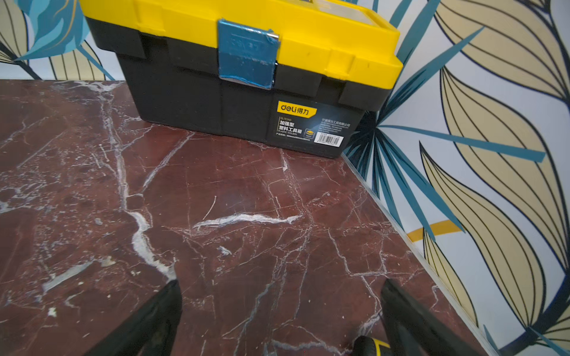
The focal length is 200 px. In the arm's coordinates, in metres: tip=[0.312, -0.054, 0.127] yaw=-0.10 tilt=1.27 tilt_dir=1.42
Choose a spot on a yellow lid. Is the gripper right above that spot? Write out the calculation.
Yellow lid: pixel (184, 22)
Spot straight below the gripper: (257, 337)
Error right in the image ≈ -0.113 m
Error up in the image ≈ 0.221 m
Image right, in the arm's axes = (cos(yaw), sin(yaw)) = (cos(-0.10), sin(-0.10)) = (0.995, -0.100)
Image up, in the arm's axes = (-sin(yaw), cos(yaw)) = (0.100, 0.995)
Move = error right · image right + error up · image up = -0.113 · (0.995, -0.100) + 0.221 · (0.100, 0.995) = (-0.090, 0.231) m
Target = tip + move = (0.312, -0.054) + (-0.090, 0.231) = (0.222, 0.177) m
Distance to move = √((-0.090)² + 0.231²) = 0.248 m
Lined up (within 0.02 m)? 0.248 ≥ 0.02, so no
